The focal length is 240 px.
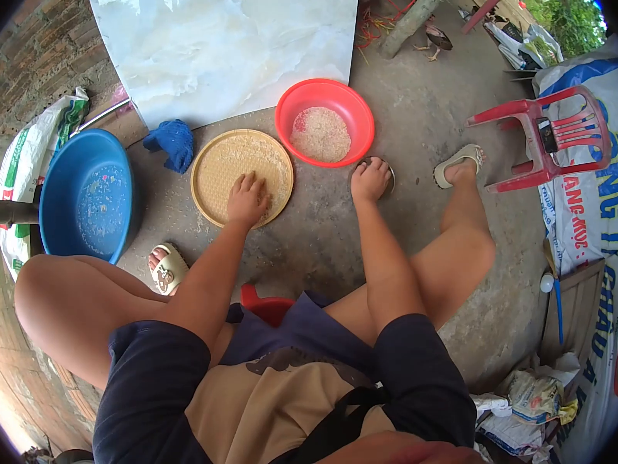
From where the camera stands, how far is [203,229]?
588 mm

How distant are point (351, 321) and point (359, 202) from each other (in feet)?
0.842

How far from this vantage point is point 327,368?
24.7 centimetres

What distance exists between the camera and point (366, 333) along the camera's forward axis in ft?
1.153

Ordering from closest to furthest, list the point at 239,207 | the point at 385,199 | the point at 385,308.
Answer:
the point at 385,308 → the point at 239,207 → the point at 385,199

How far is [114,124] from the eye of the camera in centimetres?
51.2

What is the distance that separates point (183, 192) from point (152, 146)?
0.161 m

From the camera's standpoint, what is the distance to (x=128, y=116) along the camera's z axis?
0.519 metres

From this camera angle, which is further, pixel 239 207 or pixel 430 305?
pixel 239 207

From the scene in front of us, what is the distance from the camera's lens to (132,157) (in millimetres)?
536

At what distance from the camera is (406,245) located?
705 millimetres

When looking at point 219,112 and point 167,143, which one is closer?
point 167,143

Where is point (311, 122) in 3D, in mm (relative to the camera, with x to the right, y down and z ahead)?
(7, -310, 627)

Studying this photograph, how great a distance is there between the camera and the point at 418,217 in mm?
690

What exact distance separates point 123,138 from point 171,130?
22.4cm

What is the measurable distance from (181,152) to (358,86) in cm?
58.1

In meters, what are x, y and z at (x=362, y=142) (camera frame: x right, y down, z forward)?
(0.146, -0.242, 0.606)

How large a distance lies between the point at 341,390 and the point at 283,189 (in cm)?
49.8

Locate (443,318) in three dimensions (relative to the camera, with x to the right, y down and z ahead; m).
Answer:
(0.228, 0.147, 0.339)

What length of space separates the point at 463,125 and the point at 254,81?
30.99 inches

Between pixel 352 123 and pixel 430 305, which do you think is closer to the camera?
pixel 430 305

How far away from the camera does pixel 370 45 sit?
0.658 meters

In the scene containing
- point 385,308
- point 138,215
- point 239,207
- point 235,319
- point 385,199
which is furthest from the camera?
point 385,199
